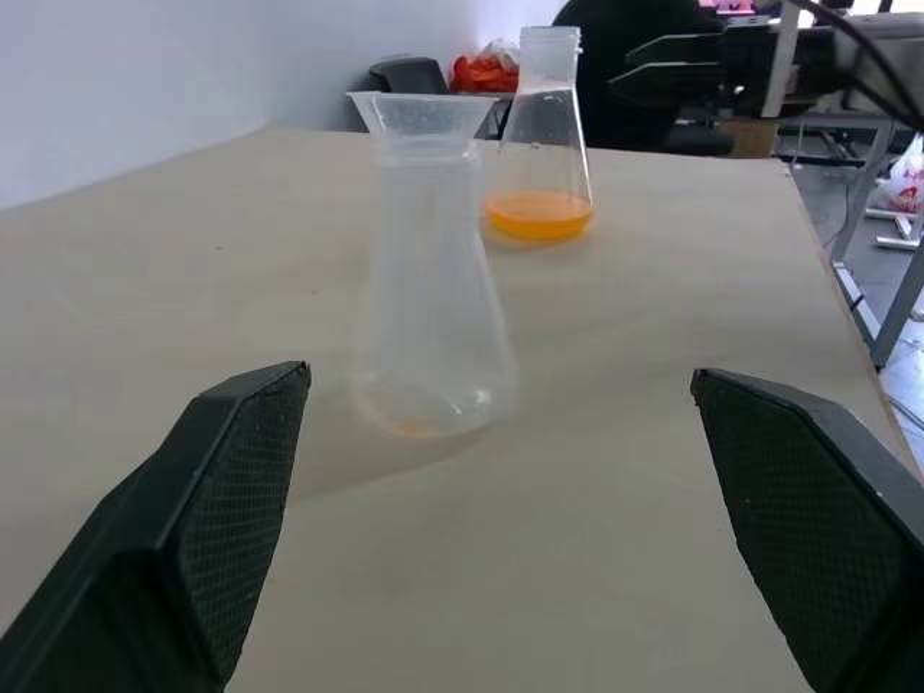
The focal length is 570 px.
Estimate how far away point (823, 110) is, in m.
0.330
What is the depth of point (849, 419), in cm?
7.2
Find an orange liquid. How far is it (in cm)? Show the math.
Pixel: (537, 215)
Edges: (487, 215), (591, 215)
Size in pixels = 591 - 487 = 104 px
Actual size ≈ 8.9 cm
Distance from the camera = focal length × actual size / size in pixels = 570 × 8.9 / 104 = 48.8 cm
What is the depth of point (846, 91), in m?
0.316
